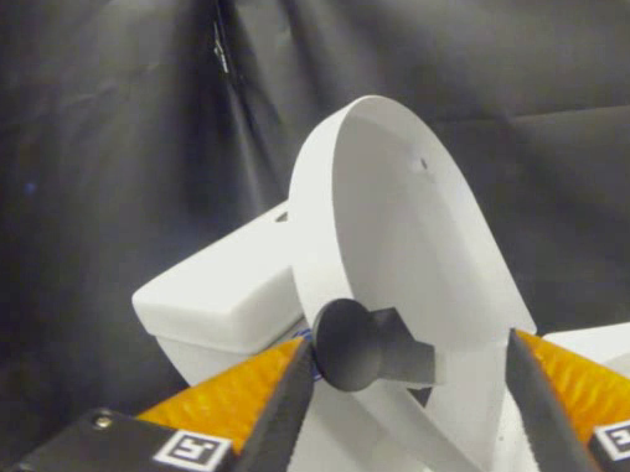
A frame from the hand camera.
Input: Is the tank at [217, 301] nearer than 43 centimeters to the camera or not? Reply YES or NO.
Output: YES.
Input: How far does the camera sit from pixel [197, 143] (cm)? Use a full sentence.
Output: Looking through the camera, pixel [197, 143] is about 63.7 centimeters away.
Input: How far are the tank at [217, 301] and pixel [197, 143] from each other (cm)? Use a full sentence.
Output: In the real scene, the tank at [217, 301] and pixel [197, 143] are separated by 48.1 centimeters, point to point.
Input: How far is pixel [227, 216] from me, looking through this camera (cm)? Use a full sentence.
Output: In this image, the depth of pixel [227, 216] is roughly 68.6 centimeters.
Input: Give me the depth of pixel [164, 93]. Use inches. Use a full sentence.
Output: The camera sees pixel [164, 93] at a depth of 22.8 inches.
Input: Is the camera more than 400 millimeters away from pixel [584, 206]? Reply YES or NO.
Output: YES.
